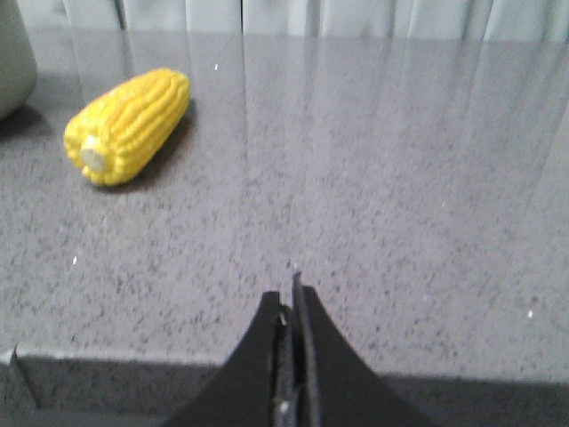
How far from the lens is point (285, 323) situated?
95mm

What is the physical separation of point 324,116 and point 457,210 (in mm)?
172

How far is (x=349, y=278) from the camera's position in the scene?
0.726 feet

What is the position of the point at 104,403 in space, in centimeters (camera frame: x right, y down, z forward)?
(-7.6, 8.6, 19.0)

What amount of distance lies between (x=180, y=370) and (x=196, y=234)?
0.286 ft

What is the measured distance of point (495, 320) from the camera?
20.0cm

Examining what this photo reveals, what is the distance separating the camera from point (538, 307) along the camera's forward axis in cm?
20.8

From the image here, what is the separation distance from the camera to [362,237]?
250 mm

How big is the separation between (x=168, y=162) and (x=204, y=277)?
135mm

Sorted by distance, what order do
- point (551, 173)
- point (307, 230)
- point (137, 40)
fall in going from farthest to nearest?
point (137, 40), point (551, 173), point (307, 230)

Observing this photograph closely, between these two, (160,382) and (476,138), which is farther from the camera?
(476,138)

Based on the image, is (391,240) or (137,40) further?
(137,40)

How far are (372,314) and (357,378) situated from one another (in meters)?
0.133

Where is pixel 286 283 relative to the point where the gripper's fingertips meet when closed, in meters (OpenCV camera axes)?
(0.000, 0.008, 0.101)

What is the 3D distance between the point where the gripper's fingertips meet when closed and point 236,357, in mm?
37

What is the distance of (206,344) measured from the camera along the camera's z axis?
18.5cm

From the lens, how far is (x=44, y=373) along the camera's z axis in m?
0.183

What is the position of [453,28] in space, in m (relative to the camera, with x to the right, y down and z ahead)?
(0.271, -0.274, 0.694)

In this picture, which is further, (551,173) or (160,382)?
(551,173)

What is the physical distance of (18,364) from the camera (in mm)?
182

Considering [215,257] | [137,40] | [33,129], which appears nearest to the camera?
[215,257]

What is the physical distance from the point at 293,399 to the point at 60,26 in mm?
794

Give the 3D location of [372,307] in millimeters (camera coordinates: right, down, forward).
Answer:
(42, 49, 205)

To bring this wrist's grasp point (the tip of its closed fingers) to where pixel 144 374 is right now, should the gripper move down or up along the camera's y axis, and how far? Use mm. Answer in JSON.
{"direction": "down", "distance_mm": 39}

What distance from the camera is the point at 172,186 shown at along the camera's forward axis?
0.297 metres

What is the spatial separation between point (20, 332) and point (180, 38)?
0.571 metres

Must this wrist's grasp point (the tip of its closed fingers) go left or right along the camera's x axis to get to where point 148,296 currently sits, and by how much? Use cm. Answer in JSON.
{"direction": "left", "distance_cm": 6.6}
